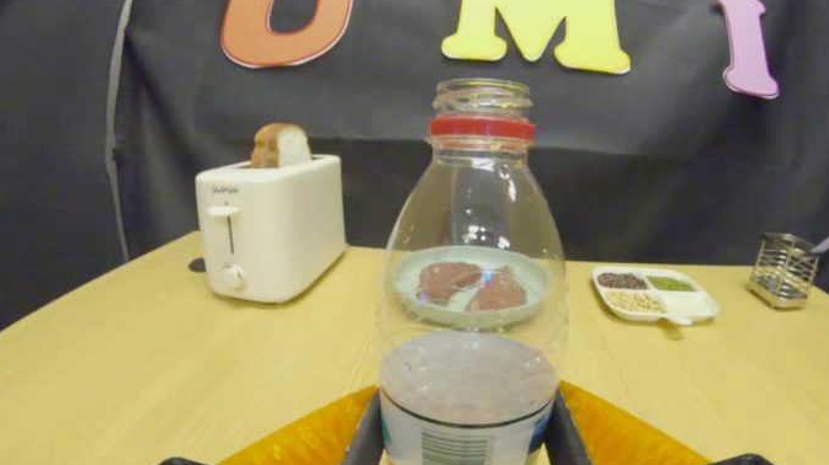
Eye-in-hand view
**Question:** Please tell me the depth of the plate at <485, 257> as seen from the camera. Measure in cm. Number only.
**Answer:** 9.8

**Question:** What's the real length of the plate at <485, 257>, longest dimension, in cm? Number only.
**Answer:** 4.0

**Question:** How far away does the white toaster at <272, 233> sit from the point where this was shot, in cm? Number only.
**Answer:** 39.6

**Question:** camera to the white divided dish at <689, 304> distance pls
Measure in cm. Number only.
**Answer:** 42.5

